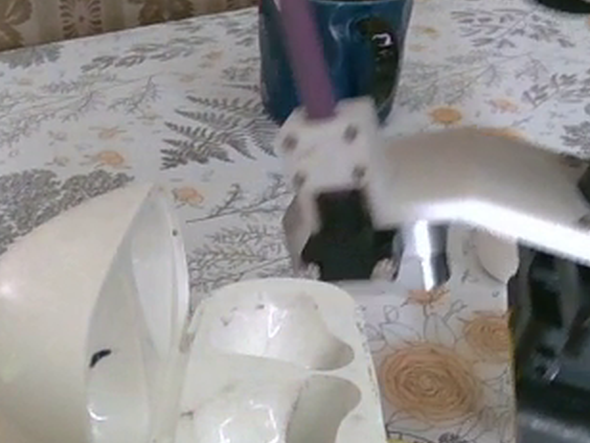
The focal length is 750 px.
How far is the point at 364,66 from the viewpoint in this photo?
397mm

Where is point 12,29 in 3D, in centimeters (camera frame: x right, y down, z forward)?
(-20.9, -14.1, 54.1)

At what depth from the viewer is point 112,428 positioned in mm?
62

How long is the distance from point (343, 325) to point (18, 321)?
0.034 meters

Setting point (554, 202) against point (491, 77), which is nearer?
point (554, 202)

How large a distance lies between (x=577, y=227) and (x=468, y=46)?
0.434 metres

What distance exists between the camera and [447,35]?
590 millimetres

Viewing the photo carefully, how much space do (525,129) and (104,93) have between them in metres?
0.270

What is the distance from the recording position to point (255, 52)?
0.549 meters

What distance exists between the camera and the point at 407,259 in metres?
0.182

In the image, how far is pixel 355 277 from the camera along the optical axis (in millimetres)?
183

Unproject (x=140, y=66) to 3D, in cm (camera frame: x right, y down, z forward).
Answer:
(-10.9, -10.9, 52.0)

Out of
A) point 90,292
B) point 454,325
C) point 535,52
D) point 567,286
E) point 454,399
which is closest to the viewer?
point 90,292

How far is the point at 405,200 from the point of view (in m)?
0.173

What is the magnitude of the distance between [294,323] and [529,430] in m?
0.112

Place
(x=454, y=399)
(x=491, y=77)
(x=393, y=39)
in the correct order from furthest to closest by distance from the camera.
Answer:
1. (x=491, y=77)
2. (x=393, y=39)
3. (x=454, y=399)

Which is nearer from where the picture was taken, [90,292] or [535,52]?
[90,292]

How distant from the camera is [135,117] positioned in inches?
17.95

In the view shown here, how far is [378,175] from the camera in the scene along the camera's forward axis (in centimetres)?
17.4

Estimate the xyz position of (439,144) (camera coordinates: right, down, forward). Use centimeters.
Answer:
(3.7, -2.0, 19.1)

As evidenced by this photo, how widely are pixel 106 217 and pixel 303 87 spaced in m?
0.101
